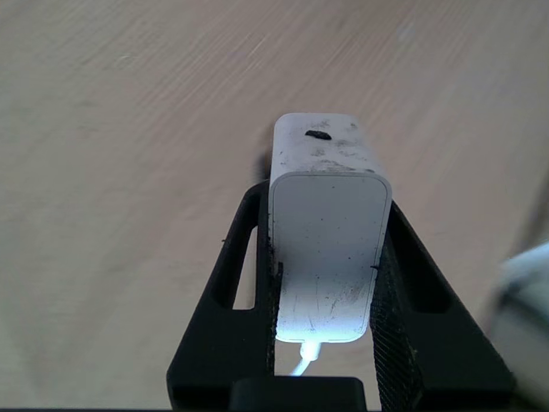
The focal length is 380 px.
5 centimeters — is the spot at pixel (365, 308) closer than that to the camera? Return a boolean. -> false
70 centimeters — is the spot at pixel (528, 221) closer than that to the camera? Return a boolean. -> true
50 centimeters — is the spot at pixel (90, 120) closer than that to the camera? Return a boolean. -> true
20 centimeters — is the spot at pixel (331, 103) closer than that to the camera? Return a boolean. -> false
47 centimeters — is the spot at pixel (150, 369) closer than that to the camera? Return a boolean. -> true
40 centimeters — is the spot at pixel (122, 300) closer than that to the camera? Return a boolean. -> true
